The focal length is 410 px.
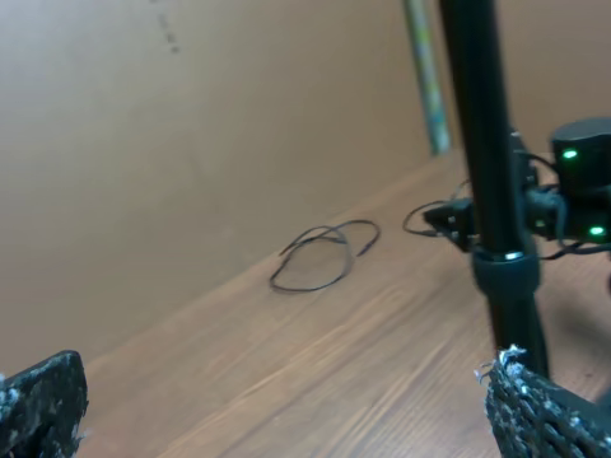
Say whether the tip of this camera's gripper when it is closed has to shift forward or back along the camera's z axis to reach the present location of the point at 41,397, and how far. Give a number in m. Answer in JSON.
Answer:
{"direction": "back", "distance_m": 0.018}

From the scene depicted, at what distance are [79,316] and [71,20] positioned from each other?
1.900ft

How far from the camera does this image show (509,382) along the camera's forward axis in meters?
0.088

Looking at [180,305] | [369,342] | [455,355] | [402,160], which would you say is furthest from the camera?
[402,160]

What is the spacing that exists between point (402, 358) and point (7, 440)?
587mm

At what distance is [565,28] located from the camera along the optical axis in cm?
88.8

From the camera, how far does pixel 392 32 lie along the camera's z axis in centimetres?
112.3

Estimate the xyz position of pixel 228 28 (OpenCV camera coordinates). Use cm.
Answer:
(-16.9, -43.9, 89.7)

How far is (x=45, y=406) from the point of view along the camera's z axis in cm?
7.8

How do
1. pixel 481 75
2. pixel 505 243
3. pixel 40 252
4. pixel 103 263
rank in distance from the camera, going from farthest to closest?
pixel 103 263
pixel 40 252
pixel 505 243
pixel 481 75

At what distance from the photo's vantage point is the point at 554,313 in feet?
1.928

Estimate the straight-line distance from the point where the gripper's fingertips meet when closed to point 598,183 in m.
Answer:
0.413

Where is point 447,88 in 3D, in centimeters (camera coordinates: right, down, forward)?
(41.5, -41.2, 122.2)

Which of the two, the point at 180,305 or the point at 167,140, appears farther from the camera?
the point at 180,305

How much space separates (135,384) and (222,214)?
407 millimetres

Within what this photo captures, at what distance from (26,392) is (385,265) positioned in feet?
2.588

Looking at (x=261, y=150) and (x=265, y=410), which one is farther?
(x=261, y=150)

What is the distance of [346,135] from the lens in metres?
1.110

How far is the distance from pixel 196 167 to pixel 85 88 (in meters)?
0.264

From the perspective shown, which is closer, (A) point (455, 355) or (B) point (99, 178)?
(A) point (455, 355)

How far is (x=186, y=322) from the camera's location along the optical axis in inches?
34.72

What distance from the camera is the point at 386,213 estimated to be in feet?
3.437

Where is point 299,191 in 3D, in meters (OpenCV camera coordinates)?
(-0.015, -0.096, 1.066)

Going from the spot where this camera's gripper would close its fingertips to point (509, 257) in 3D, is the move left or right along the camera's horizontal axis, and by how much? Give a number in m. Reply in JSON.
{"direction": "right", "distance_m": 0.105}

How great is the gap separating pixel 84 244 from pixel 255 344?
0.411 m

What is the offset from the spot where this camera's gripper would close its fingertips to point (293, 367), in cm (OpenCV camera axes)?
(-1.5, 18.6, 56.2)

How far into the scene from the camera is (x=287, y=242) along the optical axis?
3.513 feet
